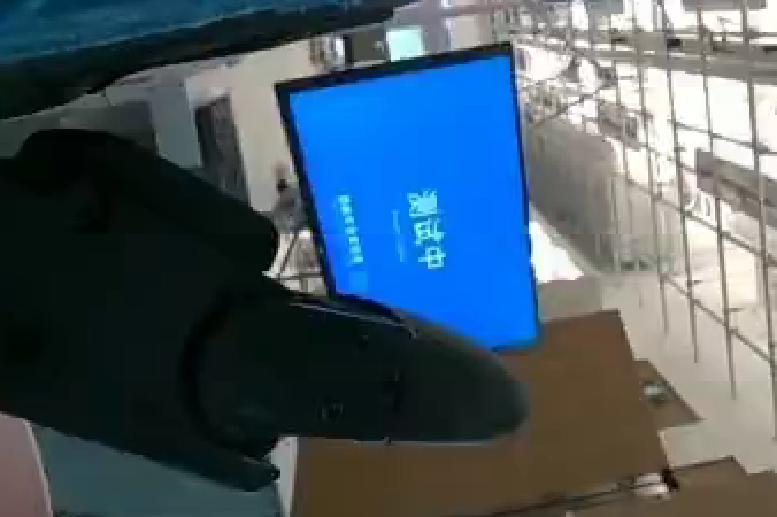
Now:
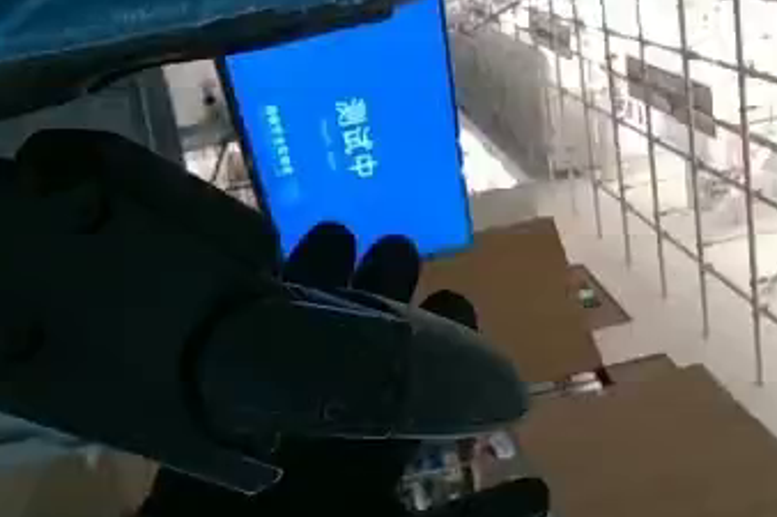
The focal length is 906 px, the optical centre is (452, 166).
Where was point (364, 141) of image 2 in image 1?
[434, 232]
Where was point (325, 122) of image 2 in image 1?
[396, 213]
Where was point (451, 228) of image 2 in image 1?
[519, 321]
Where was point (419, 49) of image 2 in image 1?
[492, 142]
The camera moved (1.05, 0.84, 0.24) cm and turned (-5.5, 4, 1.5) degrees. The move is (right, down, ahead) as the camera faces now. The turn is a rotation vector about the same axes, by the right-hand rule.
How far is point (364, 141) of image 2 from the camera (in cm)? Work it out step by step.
Match in image 1: (434, 232)
Lens distortion: small
With the camera's turn undone = (434, 232) rotated by (5.5, -4, -1.5) degrees = (371, 146)
Parallax in x = 371 - 364 = 7 px, too small to triangulate
Depth ≈ 140.9 cm
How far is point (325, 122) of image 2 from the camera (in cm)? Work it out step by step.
Match in image 1: (396, 213)
Lens distortion: small
With the camera's turn undone = (396, 213) rotated by (5.5, -4, -1.5) degrees = (332, 128)
Parallax in x = 332 - 325 = 7 px, too small to triangulate
Depth ≈ 137.2 cm
